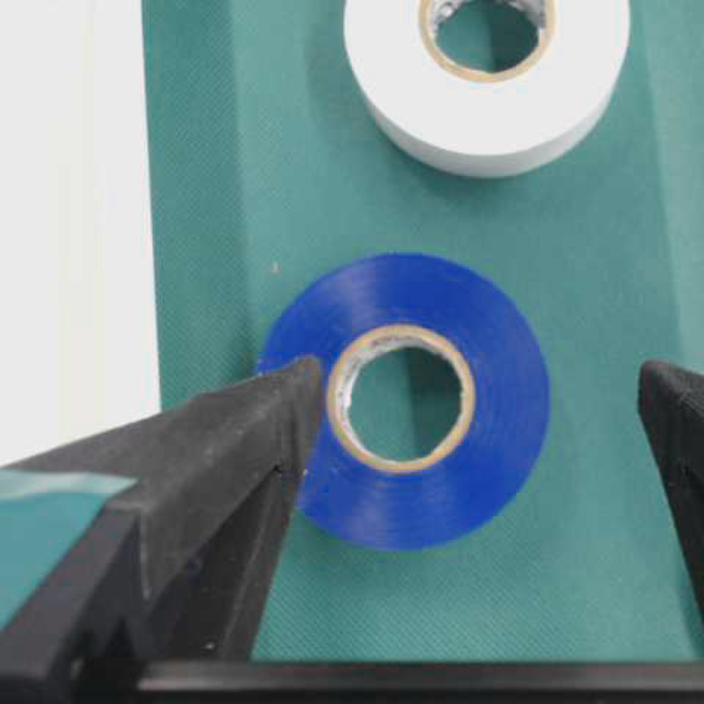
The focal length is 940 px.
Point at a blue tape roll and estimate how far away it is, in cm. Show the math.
Location: (383, 509)
Edges: (369, 259), (453, 539)
Span in pixels = sqrt((453 - 369)^2 + (539 - 259)^2) = 292 px
Actual span ≈ 7.3 cm
Depth = focal length * actual span / span in pixels = 940 * 7.3 / 292 = 23.5 cm
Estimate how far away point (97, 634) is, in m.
0.089
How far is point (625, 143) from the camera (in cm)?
26.2
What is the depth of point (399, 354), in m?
0.253
